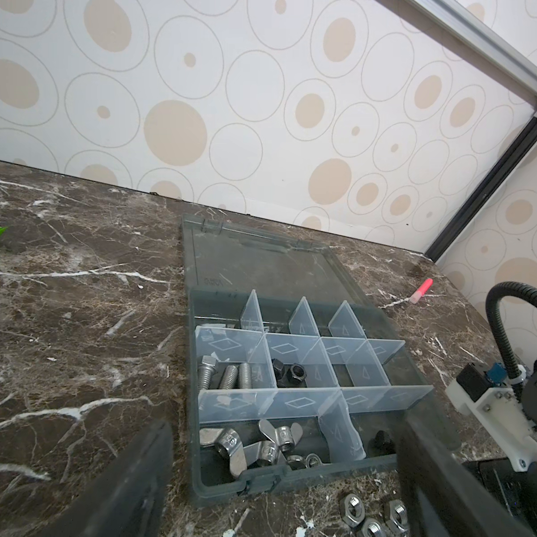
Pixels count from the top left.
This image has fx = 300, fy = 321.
<question>What's the distance from the claw tips to the silver nut @ (353, 511)? Reply in plain English.</question>
<answer>It measures 36 millimetres.</answer>
<question>What's the distance from the claw tips to the grey plastic organizer box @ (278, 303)? Reply in plain English.</question>
<answer>It measures 307 millimetres.</answer>
